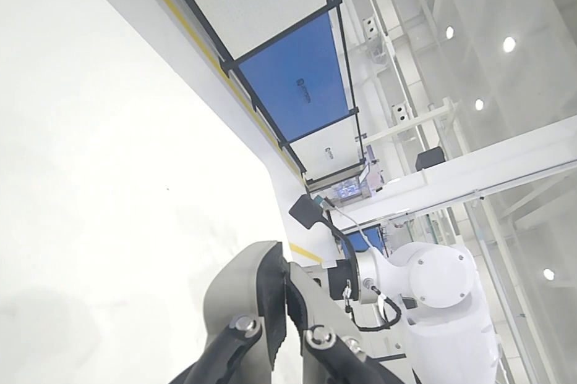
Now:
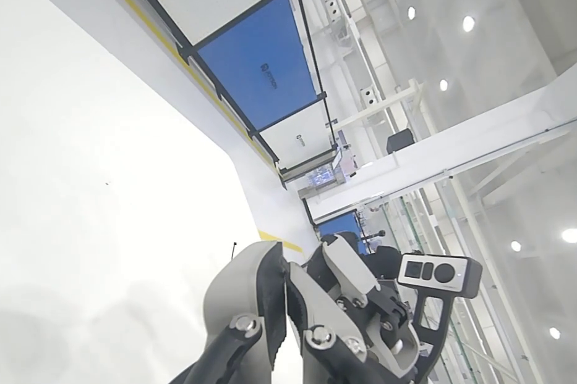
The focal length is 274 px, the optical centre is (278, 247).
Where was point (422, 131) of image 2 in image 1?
[454, 149]
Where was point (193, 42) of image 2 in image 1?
[234, 56]
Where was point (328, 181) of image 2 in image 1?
[353, 195]
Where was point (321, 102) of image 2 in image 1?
[353, 117]
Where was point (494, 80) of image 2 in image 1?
[534, 102]
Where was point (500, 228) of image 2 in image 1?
[532, 254]
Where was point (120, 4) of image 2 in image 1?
[173, 20]
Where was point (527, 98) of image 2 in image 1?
[569, 122]
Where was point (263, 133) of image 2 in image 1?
[293, 144]
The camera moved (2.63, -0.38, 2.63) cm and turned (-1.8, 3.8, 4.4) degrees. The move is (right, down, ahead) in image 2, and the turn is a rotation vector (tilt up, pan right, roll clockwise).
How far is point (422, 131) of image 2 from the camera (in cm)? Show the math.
Match in image 1: (454, 149)
Lens distortion: small
Corrected for the turn = (454, 149) rotated by (1.8, -3.8, -4.4) degrees = (423, 131)
Disparity in x = 423 - 422 = 1 px, too small to triangulate
Estimated depth: about 390.0 cm
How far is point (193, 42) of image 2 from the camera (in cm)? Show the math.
Match in image 1: (234, 56)
Lens distortion: small
Corrected for the turn = (234, 56) rotated by (1.8, -3.8, -4.4) degrees = (198, 45)
Disparity in x = 198 - 193 = 5 px, too small to triangulate
Estimated depth: about 152.5 cm
